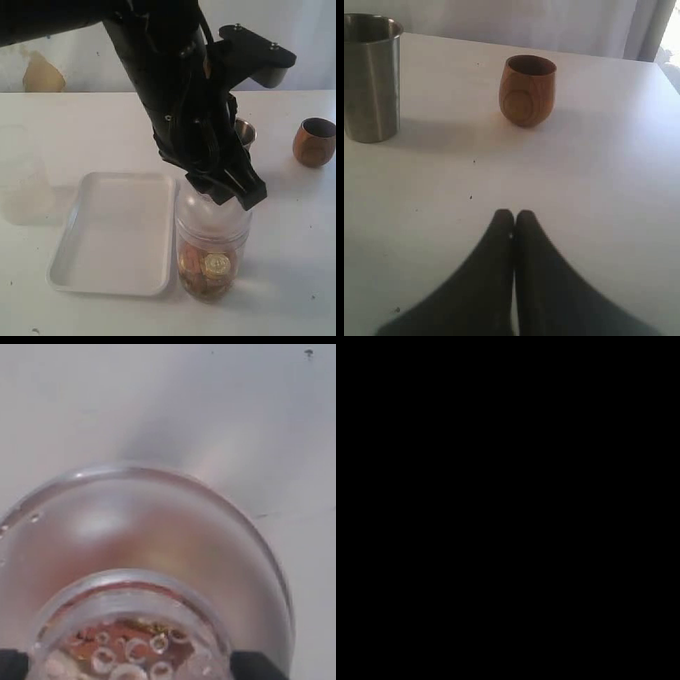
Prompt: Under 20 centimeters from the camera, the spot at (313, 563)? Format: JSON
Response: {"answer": false}

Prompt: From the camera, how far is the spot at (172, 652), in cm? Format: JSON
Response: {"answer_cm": 10.7}

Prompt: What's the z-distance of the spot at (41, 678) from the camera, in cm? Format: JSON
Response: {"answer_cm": 10.2}

